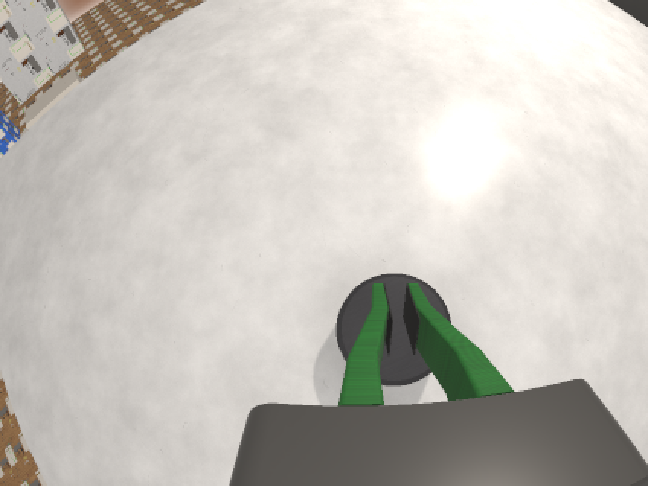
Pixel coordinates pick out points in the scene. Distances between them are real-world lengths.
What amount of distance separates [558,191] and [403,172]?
174 millimetres

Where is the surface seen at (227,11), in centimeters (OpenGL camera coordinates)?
(-17.9, 40.5, -49.0)

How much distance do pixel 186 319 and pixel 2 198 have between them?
17.29 inches

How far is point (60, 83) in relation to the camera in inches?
48.20

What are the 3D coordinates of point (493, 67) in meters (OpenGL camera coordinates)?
(0.228, 0.235, -0.377)

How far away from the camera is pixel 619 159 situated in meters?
0.30

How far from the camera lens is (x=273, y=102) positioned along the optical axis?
1.241 feet

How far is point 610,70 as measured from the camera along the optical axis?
370 mm

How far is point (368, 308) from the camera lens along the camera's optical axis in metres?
0.24

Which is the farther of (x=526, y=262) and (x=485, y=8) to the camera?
(x=485, y=8)

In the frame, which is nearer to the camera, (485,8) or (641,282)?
(641,282)

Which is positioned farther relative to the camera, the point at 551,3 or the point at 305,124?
the point at 551,3

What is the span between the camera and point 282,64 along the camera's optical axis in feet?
1.33

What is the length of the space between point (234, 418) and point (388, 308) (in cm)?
18.9

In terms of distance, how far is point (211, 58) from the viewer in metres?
0.43

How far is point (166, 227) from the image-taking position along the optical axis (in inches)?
12.82

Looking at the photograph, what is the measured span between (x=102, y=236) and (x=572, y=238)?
500 millimetres
